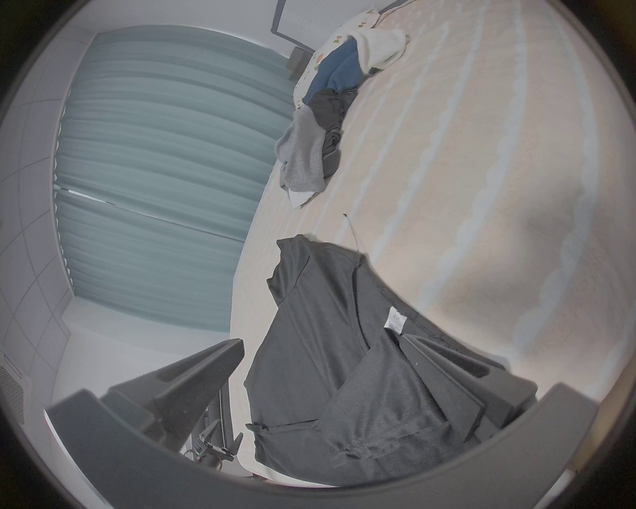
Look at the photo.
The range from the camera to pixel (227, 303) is 205 centimetres.
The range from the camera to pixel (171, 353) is 159 centimetres.
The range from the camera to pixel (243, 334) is 68 centimetres.
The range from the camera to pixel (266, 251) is 62 centimetres.
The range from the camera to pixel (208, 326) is 214 centimetres.
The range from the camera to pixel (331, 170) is 32 centimetres.
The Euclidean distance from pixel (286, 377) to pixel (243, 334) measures 49 centimetres.
